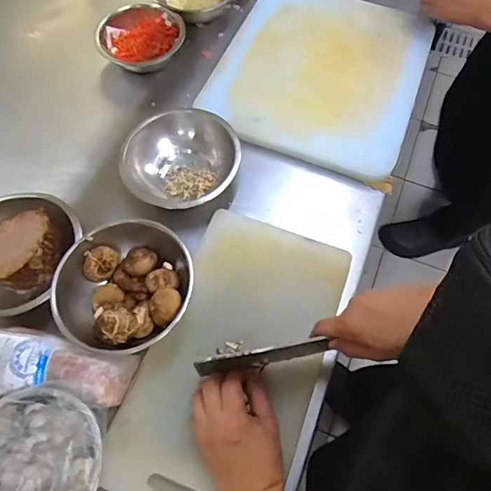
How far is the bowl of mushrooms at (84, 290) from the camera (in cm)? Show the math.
Edges: (50, 287), (193, 287)
Actual size ≈ 18.6 cm
Apparent size = 193 - 50 = 143 px
Focal length ≈ 470 px
Depth = focal length × actual size / apparent size = 470 × 18.6 / 143 = 61.1 cm
